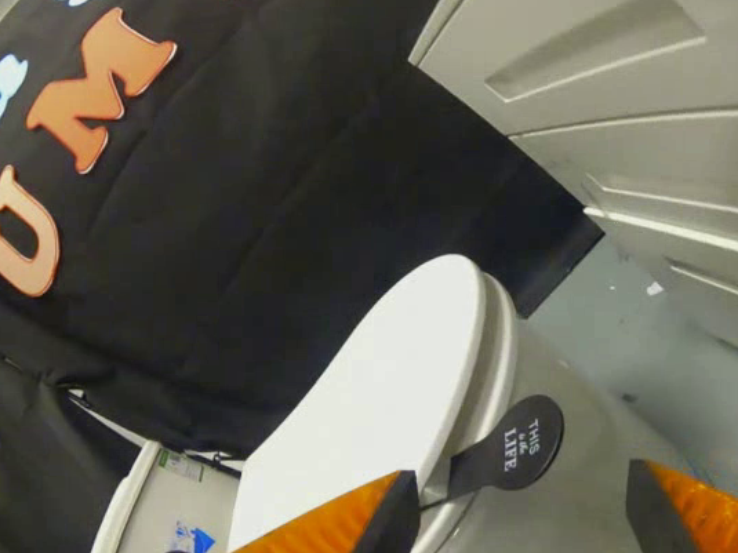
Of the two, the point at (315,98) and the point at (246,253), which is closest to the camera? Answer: The point at (315,98)
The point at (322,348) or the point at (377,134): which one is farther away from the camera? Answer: The point at (322,348)
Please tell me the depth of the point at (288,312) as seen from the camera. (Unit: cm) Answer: 111.8 cm
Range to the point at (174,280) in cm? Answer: 104.7 cm
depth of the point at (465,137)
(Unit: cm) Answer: 93.9 cm
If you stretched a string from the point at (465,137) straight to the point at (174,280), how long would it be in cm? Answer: 77.8 cm
